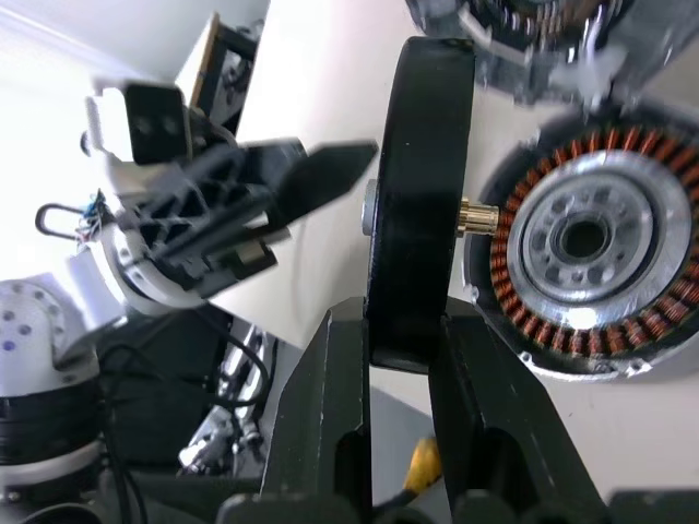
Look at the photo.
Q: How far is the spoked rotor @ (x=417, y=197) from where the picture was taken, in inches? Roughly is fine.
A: ~3 in
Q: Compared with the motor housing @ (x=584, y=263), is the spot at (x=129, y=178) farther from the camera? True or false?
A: true
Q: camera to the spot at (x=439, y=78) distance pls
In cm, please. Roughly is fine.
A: ~8 cm
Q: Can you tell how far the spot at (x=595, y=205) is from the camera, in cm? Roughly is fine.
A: ~15 cm
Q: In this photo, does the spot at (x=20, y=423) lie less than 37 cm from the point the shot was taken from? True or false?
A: true
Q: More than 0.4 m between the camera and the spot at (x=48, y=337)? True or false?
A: false
